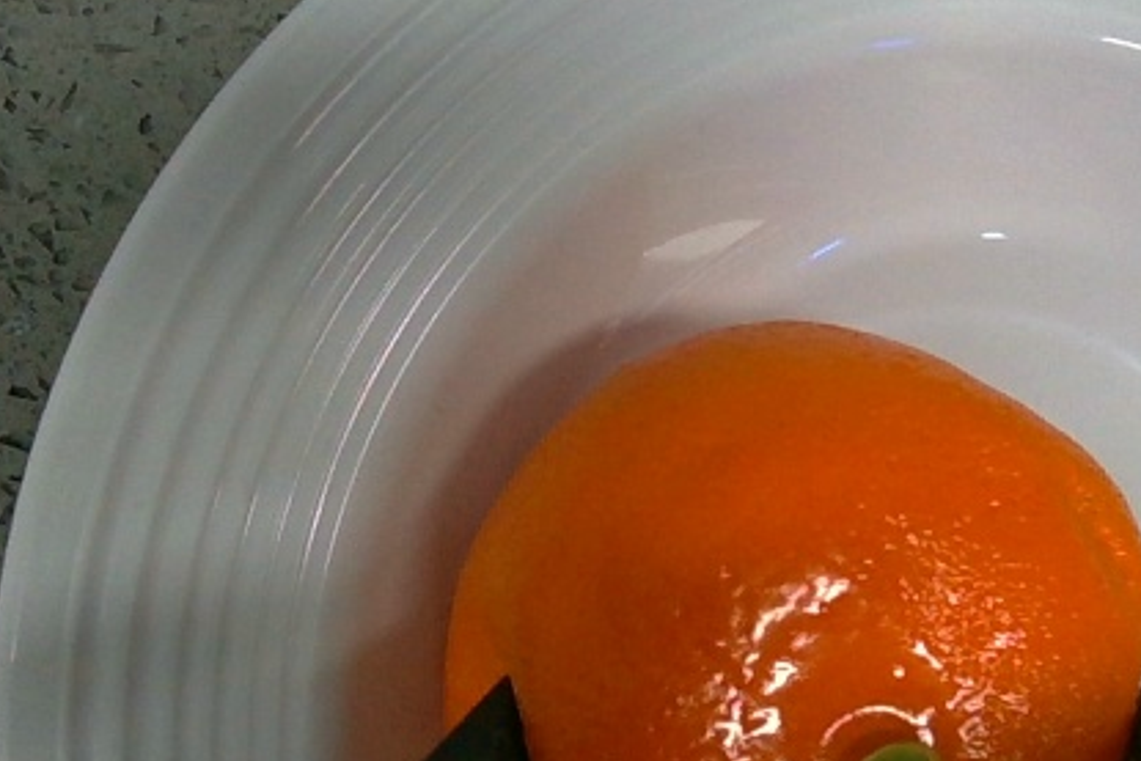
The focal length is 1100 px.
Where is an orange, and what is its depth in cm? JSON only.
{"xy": [815, 611], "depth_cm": 8.5}
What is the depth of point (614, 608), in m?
0.088
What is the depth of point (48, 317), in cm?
13.4
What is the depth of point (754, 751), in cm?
8.4
